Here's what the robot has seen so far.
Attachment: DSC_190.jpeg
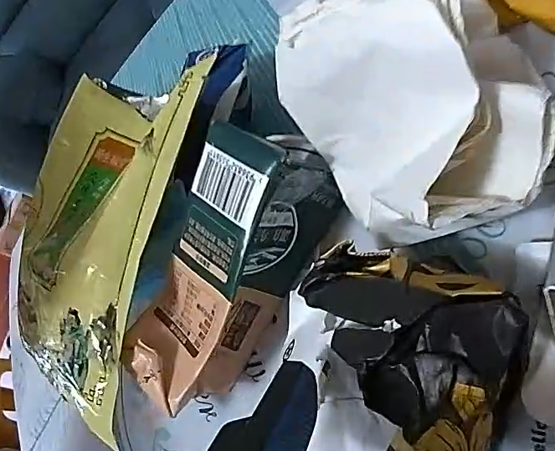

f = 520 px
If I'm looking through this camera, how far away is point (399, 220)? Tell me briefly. Somewhere near 140 mm.
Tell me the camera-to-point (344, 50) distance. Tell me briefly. Its depth is about 141 mm.
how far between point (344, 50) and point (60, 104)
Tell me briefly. It comes to 1770 mm.
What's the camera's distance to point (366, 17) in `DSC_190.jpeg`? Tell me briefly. The camera is 133 mm from point (366, 17) in `DSC_190.jpeg`.
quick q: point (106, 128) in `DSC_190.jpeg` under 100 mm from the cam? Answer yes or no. No
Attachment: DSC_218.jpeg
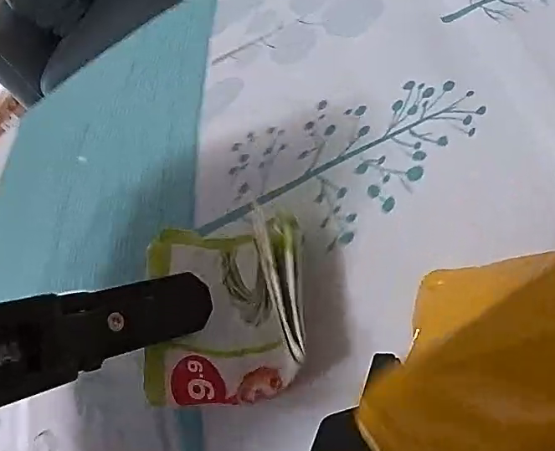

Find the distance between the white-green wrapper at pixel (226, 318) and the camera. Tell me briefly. Maybe 163 mm.
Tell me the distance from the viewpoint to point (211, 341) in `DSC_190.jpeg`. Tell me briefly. 179 mm from the camera.
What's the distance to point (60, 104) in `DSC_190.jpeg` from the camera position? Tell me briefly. Depth: 1673 mm.
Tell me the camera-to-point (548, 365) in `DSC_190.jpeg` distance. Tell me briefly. I'd estimate 113 mm.
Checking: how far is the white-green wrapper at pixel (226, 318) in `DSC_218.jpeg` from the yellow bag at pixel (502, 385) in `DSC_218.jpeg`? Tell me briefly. Estimated: 101 mm.
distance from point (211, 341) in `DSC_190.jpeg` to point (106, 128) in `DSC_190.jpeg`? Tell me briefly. Around 117 mm.
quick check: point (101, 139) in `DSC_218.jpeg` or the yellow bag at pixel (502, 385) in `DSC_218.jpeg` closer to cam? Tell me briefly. Should be the yellow bag at pixel (502, 385) in `DSC_218.jpeg`.
